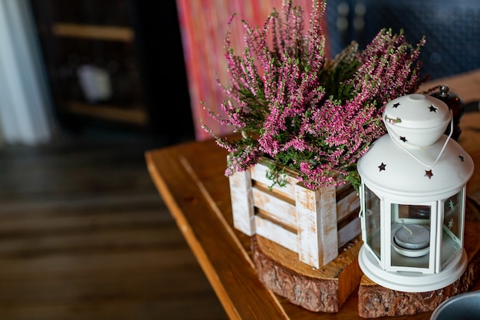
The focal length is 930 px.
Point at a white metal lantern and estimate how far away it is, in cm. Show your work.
Pixel: (414, 198)
Edge pixels: (411, 291), (417, 94)
Span in the image = sqrt((417 - 411)^2 + (291 - 94)^2) = 197 px
Real span ≈ 20.1 cm
Depth = focal length * real span / span in the image = 930 * 20.1 / 197 = 94.9 cm
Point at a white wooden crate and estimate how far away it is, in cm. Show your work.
Pixel: (295, 213)
Edge pixels: (231, 193), (358, 233)
Span in the image = sqrt((358 - 231)^2 + (233 - 193)^2) = 133 px
Real span ≈ 15.1 cm
Depth = focal length * real span / span in the image = 930 * 15.1 / 133 = 105.6 cm
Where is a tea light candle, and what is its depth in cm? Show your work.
Pixel: (412, 236)
Edge pixels: (395, 236), (429, 237)
Span in the image = sqrt((429 - 395)^2 + (237 - 236)^2) = 34 px
Real span ≈ 3.7 cm
Depth = focal length * real span / span in the image = 930 * 3.7 / 34 = 101.2 cm
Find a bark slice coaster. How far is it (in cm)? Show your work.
Pixel: (307, 276)
Edge pixels: (254, 262), (357, 286)
Span in the image = sqrt((357 - 254)^2 + (286 - 262)^2) = 106 px
Real span ≈ 11.9 cm
Depth = focal length * real span / span in the image = 930 * 11.9 / 106 = 104.4 cm
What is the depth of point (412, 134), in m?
0.903
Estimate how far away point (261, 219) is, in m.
1.099
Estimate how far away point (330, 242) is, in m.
1.027
